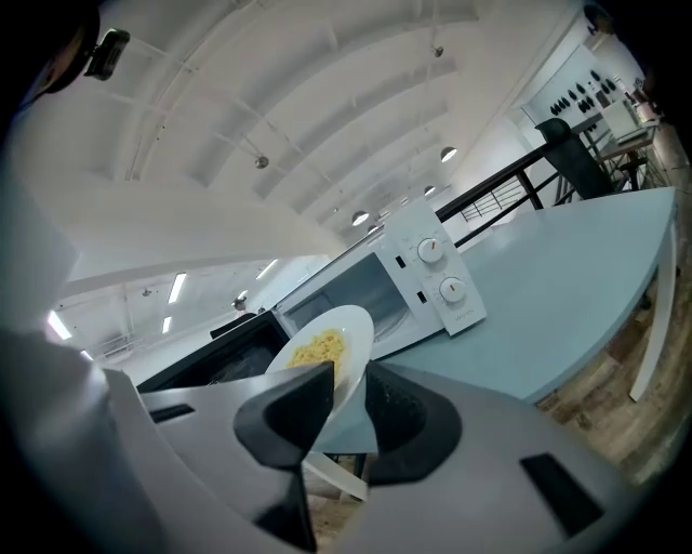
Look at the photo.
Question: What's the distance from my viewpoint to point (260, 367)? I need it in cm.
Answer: 31.4

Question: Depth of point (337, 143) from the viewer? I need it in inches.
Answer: 117.1

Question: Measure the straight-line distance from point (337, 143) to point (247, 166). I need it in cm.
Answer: 197.8

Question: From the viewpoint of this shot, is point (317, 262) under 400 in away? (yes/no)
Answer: Yes.

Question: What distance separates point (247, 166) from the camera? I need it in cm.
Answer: 226.8

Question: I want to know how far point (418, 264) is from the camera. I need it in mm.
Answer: 261

